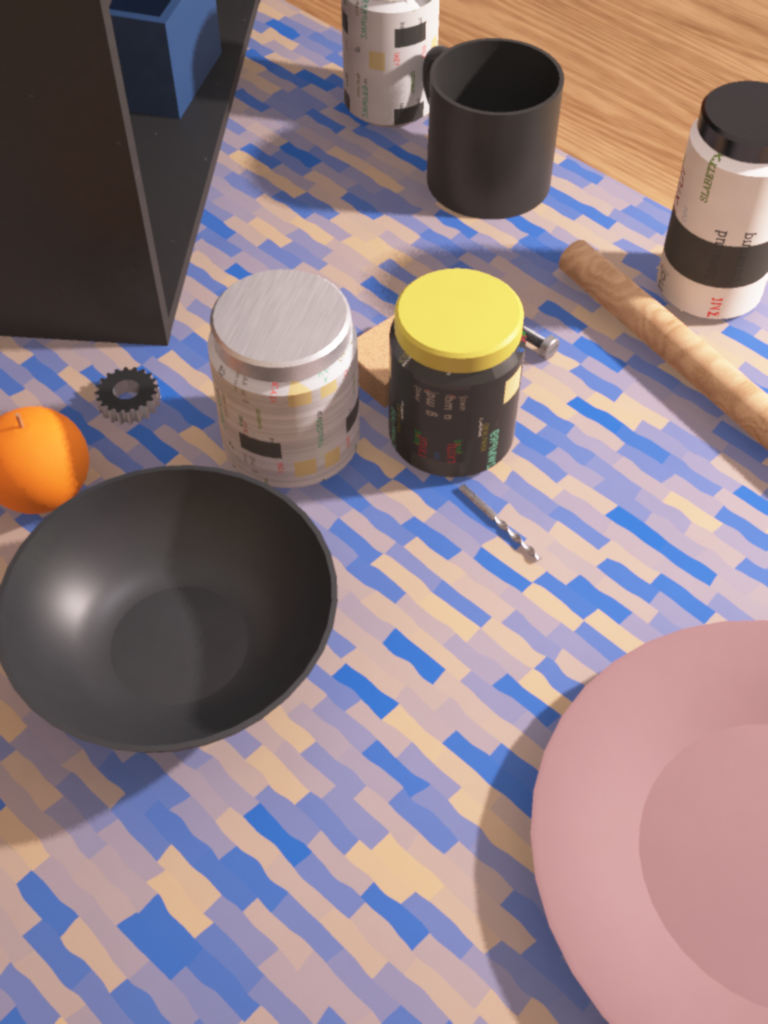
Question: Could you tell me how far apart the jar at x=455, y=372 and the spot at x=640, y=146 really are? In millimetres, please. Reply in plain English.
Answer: Around 1522 mm.

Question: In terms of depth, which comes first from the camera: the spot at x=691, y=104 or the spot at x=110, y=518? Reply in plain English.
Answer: The spot at x=110, y=518 is closer to the camera.

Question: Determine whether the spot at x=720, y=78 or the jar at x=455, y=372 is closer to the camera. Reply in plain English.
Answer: The jar at x=455, y=372 is closest.

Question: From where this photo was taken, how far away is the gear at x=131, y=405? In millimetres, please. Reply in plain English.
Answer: About 742 mm from the camera.

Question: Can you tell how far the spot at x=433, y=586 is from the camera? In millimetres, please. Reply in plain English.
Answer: Roughly 675 mm from the viewpoint.

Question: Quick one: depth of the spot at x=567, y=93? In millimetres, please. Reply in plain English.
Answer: It's roughly 2115 mm from the lens.

